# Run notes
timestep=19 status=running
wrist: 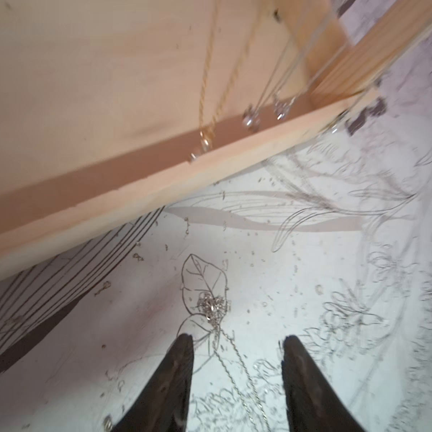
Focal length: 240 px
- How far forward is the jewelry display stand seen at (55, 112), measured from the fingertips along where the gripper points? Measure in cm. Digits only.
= 8.6
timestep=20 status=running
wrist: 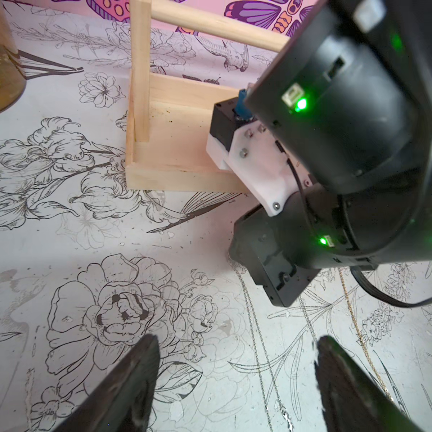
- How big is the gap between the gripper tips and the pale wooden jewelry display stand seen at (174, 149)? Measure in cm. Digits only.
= 26.6
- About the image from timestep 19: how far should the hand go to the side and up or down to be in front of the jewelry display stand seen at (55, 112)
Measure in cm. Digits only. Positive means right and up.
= [-10.6, +7.3]
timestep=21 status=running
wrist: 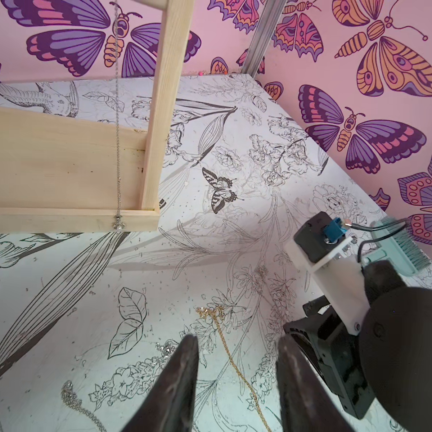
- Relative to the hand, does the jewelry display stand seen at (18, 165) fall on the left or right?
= left
